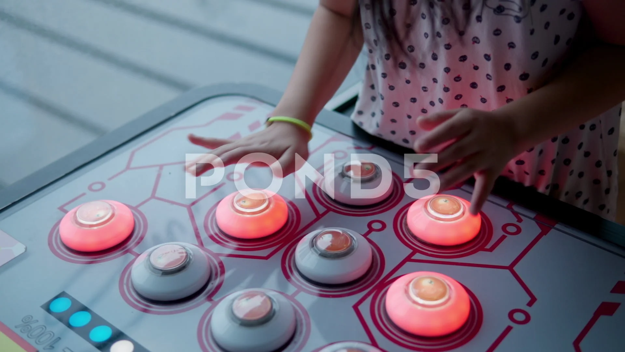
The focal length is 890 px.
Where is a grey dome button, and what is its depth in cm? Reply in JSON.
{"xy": [171, 271], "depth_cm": 86.1}
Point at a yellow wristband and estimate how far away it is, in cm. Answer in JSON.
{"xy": [291, 121], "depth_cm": 103.4}
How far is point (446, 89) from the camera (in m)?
1.087
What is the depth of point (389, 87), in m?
1.141
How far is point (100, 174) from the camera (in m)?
1.026
